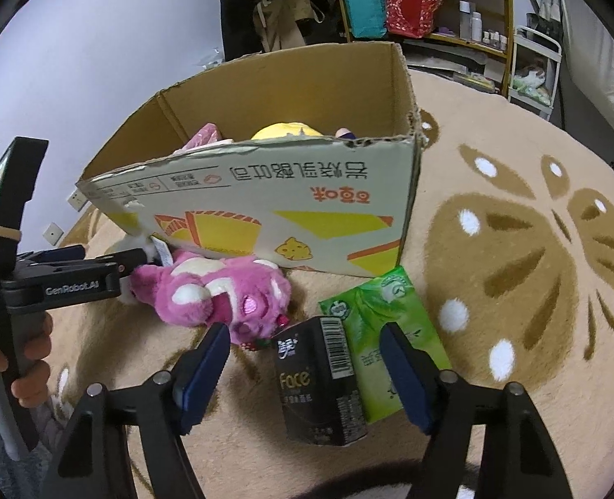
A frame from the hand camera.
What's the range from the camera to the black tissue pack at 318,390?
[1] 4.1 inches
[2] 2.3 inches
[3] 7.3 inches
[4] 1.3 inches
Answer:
1
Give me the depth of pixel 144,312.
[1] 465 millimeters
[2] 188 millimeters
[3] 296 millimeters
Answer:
2
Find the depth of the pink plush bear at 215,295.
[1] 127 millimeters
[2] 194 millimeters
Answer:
1
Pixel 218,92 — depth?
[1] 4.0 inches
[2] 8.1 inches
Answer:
2
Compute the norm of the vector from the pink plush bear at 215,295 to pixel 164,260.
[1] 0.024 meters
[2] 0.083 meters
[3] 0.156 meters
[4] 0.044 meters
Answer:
2
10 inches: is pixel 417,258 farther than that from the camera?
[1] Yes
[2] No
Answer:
2
